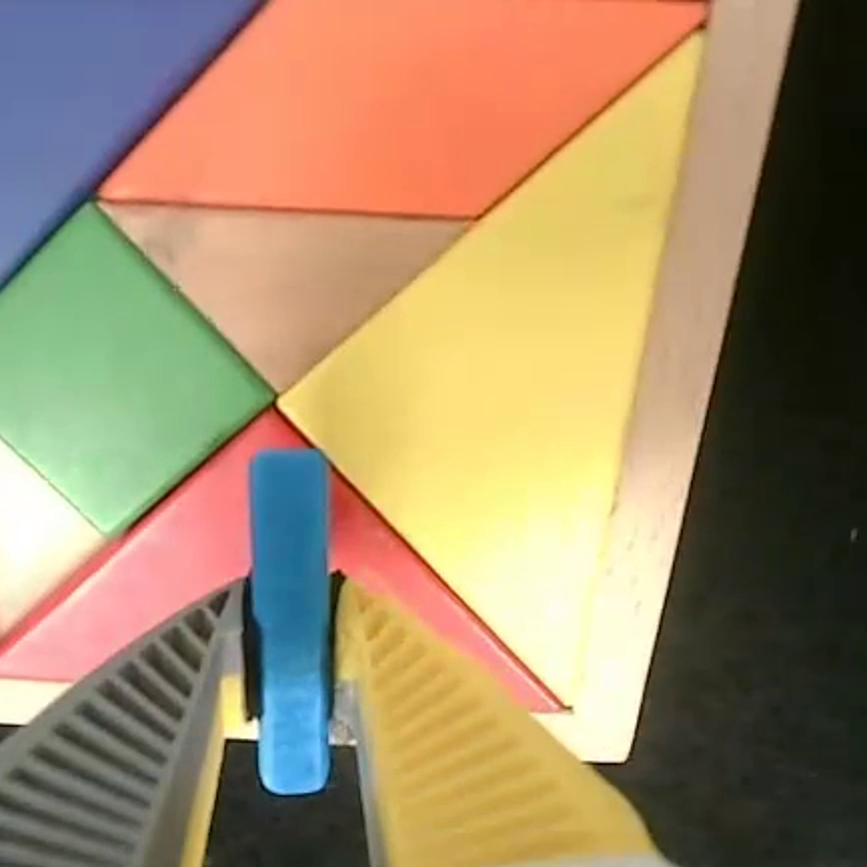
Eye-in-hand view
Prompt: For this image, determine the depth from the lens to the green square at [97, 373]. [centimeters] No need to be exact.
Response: Its depth is about 13 centimeters.

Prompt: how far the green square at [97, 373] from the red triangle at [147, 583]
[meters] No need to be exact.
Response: That's roughly 0.04 meters.

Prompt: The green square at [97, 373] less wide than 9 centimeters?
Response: yes

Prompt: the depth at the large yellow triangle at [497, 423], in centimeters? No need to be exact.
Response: Maybe 13 centimeters.

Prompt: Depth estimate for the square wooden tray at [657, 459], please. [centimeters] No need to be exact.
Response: Looks like 13 centimeters.

